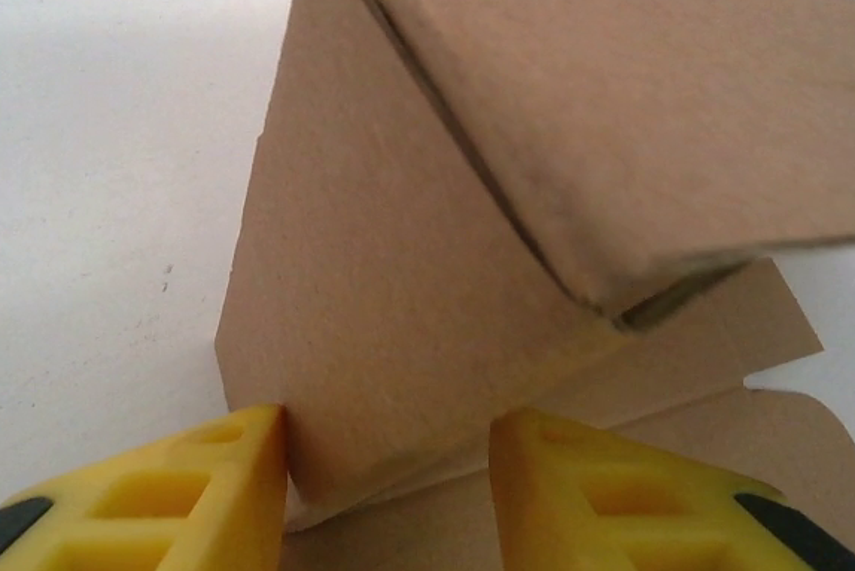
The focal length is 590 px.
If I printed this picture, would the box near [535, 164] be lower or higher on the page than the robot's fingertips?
Higher
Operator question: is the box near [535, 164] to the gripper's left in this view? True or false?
False
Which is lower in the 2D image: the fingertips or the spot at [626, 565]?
The spot at [626, 565]
